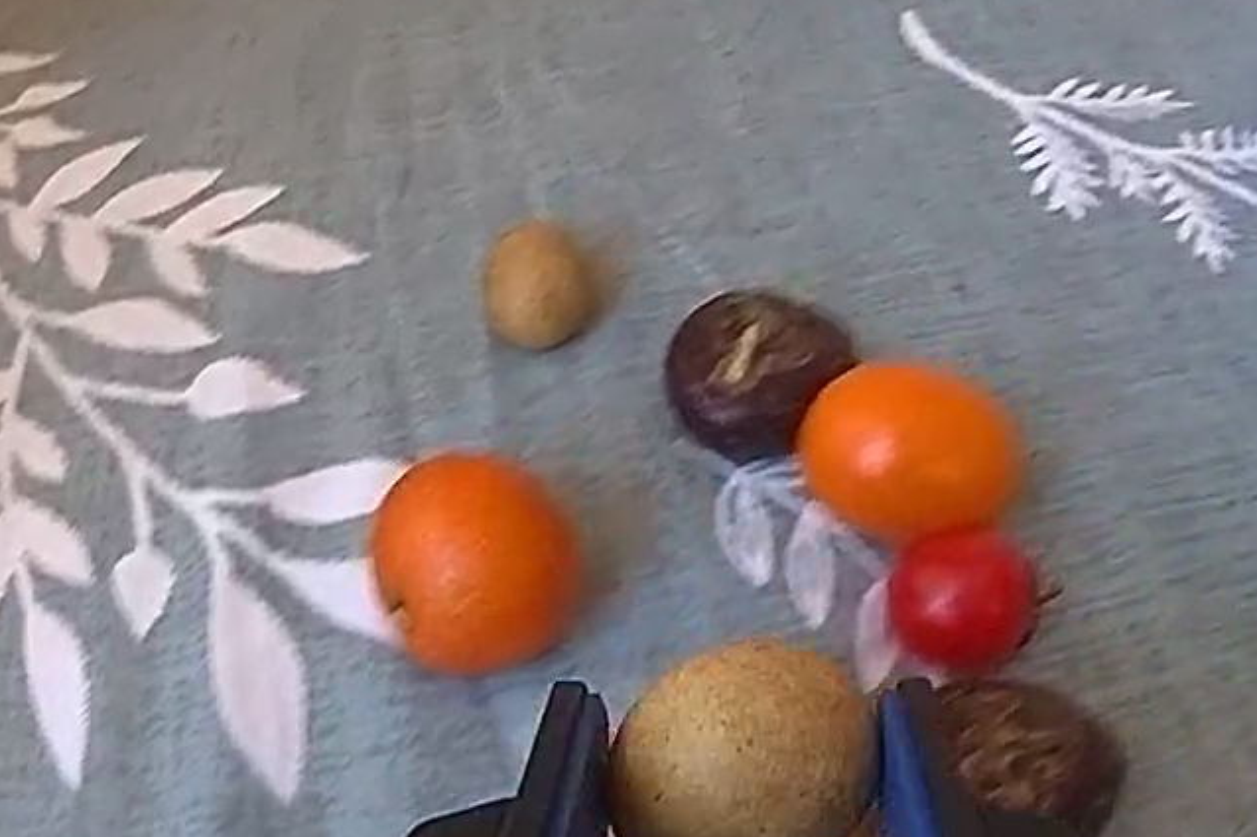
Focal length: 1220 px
Check this for me: is the dimpled orange fruit at 473,564 wider than 15 millimetres?
[A] Yes
[B] No
Answer:
[A]
The round tomato at 962,597 is the destination. Which way should the dimpled orange fruit at 473,564 be pushed: left or right?
[A] right
[B] left
Answer:
[A]
